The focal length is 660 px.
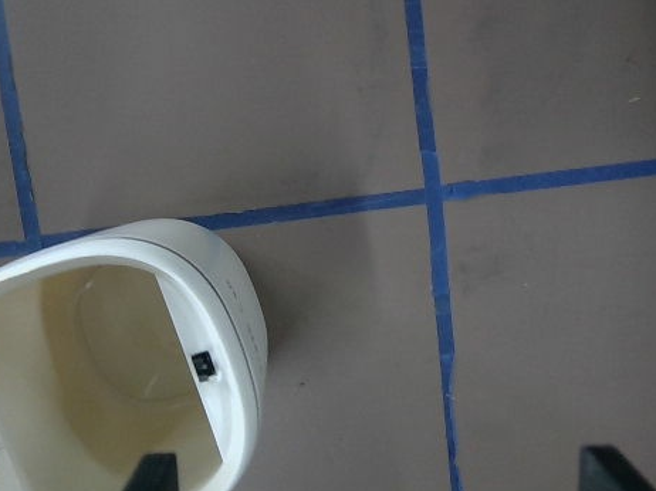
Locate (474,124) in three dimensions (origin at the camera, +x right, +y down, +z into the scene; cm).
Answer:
(8.8, -7.3, 39.2)

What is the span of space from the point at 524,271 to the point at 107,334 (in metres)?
0.26

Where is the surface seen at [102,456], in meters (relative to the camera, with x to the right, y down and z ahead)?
(-0.122, 0.114, 0.359)

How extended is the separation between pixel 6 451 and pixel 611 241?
348mm

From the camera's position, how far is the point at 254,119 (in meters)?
0.39

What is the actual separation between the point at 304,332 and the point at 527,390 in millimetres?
147

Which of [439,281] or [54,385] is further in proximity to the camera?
[439,281]

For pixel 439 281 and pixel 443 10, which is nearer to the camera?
pixel 443 10

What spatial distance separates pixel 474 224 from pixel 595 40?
130 mm

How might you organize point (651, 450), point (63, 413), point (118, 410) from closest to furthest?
point (63, 413) → point (118, 410) → point (651, 450)

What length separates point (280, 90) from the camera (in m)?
0.39

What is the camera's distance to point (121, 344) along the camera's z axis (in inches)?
15.99

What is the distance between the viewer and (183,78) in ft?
1.26

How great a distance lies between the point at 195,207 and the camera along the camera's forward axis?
397mm

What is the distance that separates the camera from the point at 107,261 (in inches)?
10.42

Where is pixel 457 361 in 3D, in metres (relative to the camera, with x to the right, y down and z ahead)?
(0.082, 0.073, 0.417)

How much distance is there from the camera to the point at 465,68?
38.6 cm

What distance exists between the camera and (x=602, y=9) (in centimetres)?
38.1

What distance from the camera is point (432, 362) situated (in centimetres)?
41.7

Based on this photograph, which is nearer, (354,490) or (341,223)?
(341,223)

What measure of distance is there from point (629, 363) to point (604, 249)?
3.04 inches

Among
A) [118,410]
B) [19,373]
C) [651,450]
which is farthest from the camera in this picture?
[651,450]

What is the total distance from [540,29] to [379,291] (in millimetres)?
184
